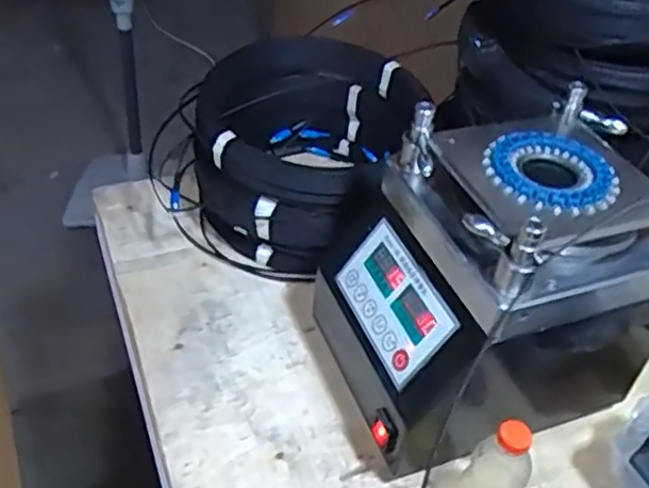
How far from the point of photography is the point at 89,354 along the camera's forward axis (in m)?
1.64

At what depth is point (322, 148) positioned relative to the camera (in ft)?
3.54

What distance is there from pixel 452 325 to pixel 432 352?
0.03 m

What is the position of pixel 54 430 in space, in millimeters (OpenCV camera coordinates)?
(-616, 426, 1582)

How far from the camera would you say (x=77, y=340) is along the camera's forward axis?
166.1 cm

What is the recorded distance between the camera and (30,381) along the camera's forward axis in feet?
5.28

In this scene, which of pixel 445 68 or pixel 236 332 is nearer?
pixel 236 332

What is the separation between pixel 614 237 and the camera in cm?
59.6

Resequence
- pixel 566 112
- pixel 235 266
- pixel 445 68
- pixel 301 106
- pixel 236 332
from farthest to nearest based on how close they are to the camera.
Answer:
pixel 445 68, pixel 301 106, pixel 235 266, pixel 236 332, pixel 566 112

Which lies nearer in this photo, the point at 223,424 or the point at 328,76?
the point at 223,424

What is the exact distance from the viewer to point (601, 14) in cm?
82.4

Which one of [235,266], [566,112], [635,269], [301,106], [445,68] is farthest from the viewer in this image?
[445,68]

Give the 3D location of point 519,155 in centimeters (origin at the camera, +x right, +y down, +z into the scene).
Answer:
(18.1, -8.2, 64.3)

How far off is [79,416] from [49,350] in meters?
0.18

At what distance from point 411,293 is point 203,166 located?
1.128ft

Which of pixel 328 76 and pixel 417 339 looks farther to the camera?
pixel 328 76

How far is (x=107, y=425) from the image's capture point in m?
1.59

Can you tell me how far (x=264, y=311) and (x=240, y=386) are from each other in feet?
0.37

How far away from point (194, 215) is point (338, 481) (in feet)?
1.32

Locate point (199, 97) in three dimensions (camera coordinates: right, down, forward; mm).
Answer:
(-173, -202, 957)

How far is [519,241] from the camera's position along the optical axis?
52.8cm

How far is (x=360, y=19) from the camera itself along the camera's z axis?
132.4 cm

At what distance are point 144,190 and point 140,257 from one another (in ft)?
0.44
